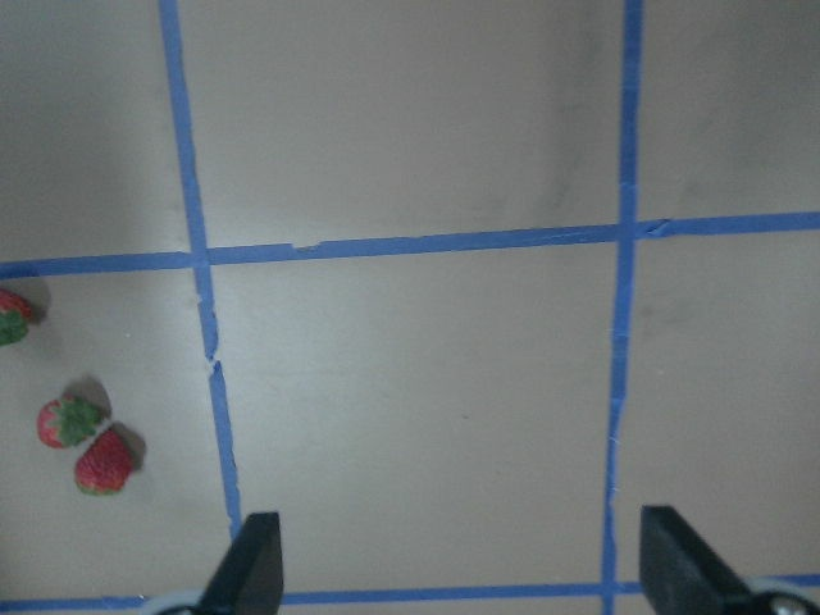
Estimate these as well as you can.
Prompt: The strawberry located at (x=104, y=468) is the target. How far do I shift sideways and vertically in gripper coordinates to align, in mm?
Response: left 199 mm, down 58 mm

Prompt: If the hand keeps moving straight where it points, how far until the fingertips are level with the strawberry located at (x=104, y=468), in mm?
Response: 189 mm

